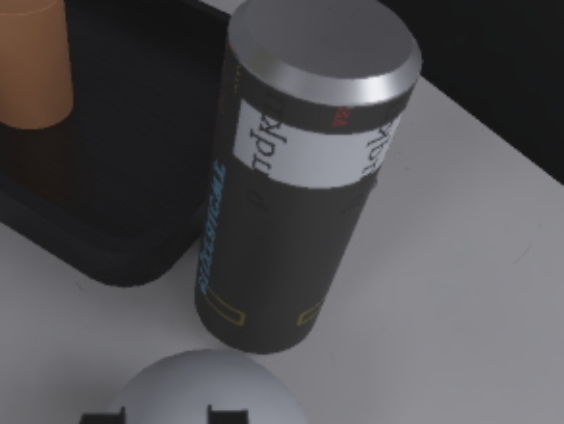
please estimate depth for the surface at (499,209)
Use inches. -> 13.2 in.
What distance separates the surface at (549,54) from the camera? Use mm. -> 451 mm.
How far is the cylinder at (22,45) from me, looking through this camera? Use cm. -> 27.2 cm.
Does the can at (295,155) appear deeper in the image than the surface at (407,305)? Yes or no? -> No.
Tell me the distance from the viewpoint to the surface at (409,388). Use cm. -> 25.2 cm.
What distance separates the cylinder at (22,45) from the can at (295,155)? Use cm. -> 17.0 cm.
